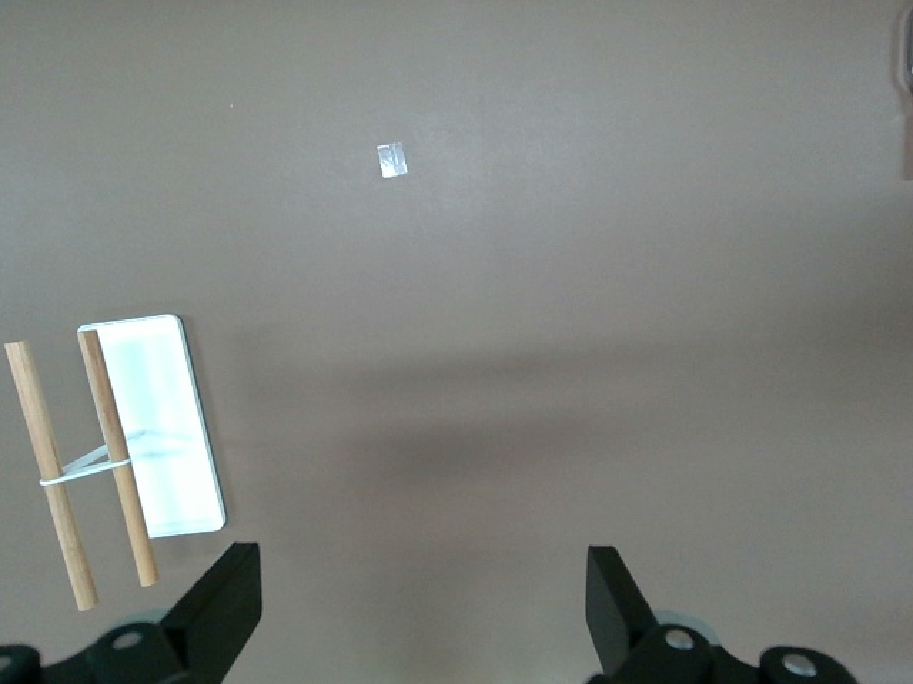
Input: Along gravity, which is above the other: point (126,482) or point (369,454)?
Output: Point (126,482)
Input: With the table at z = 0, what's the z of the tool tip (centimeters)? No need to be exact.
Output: 41 cm
